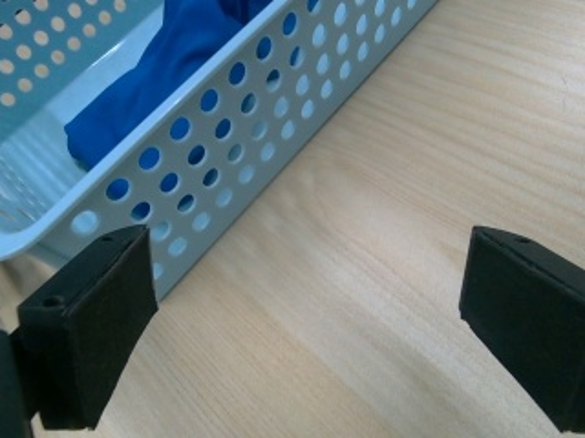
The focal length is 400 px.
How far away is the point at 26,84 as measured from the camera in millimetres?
262

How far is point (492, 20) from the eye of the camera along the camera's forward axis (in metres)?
0.227

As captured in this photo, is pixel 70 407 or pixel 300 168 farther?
pixel 300 168

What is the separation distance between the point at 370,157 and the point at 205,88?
0.096 m

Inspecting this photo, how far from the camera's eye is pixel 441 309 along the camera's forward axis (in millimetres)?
159

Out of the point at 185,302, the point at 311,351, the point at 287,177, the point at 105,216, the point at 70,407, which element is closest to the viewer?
the point at 70,407

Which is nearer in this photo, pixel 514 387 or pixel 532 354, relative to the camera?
pixel 532 354

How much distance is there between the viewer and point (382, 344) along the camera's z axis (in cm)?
15.7

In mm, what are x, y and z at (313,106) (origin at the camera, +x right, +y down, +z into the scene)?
(10, -55, 196)

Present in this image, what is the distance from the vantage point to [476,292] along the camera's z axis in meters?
0.093

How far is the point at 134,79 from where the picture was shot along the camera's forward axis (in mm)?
230

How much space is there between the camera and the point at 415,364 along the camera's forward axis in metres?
0.151

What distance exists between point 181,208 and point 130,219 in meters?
0.027

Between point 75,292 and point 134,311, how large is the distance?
22mm

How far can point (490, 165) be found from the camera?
0.606 ft

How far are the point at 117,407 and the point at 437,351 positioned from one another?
13.3 cm

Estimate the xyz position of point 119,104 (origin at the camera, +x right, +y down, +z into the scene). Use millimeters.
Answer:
(-100, -66, 223)

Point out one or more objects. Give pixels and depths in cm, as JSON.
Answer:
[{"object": "basket wall", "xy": [249, 154], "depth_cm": 17.5}, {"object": "cloth", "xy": [159, 75], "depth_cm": 20.3}]
